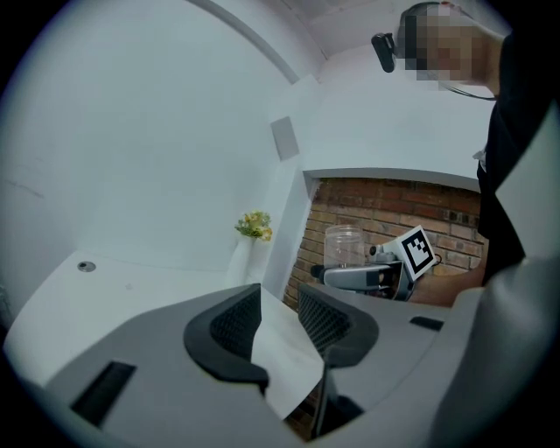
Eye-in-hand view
Input: Checking: how far is the cup @ (342, 247) from my camera right now?
A: 0.203 m
B: 0.418 m
C: 0.861 m
Output: A
Input: Which is closest to the camera between the spot at pixel (326, 107) and the spot at pixel (388, 291)?
A: the spot at pixel (388, 291)
B: the spot at pixel (326, 107)
Output: A
Input: From where this photo was taken, how far away is the spot at pixel (332, 108)?
A: 0.315 m
B: 0.675 m
C: 0.461 m
Output: B
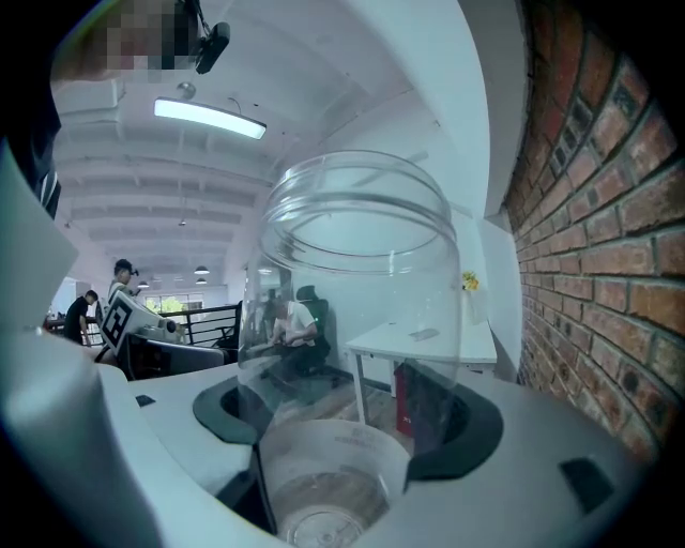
Input: Checking: how far is the spot at pixel (467, 241) from my camera right now?
A: 0.564 m
B: 1.706 m
C: 0.981 m
Output: C
Input: Which is closest to the camera between the spot at pixel (270, 167) and the spot at pixel (280, 147)?
A: the spot at pixel (270, 167)
B: the spot at pixel (280, 147)
Output: B
Input: From where this photo was taken, how far away is the spot at pixel (225, 152)?
A: 2.853 m
B: 4.344 m
C: 1.873 m
Output: C
